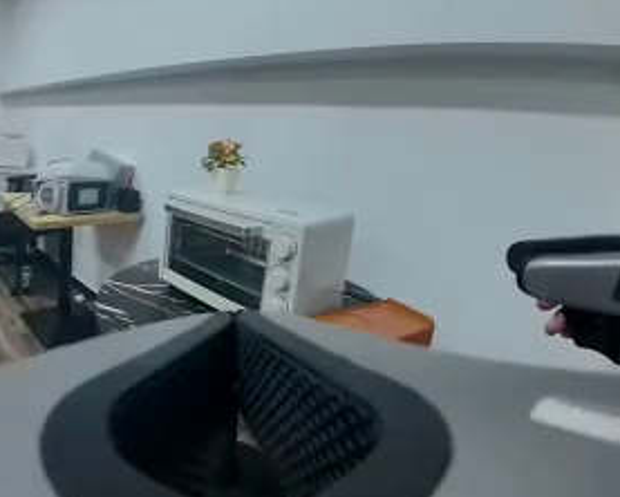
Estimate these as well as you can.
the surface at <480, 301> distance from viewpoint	42.5 in
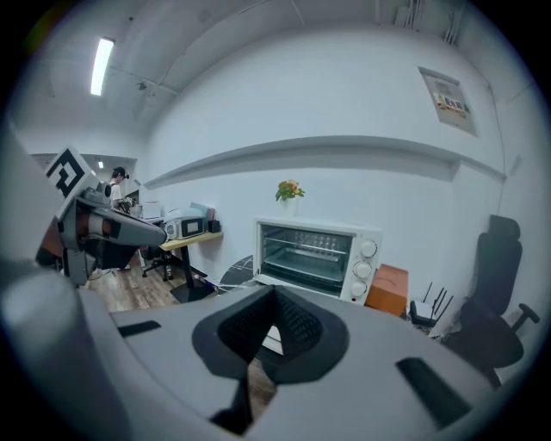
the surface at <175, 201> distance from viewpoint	68.3 in
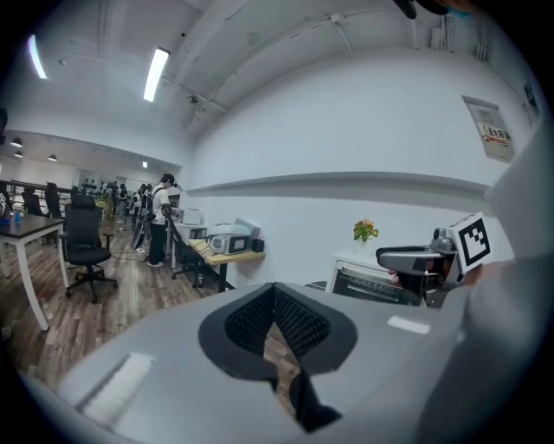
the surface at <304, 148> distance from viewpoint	40.5 in
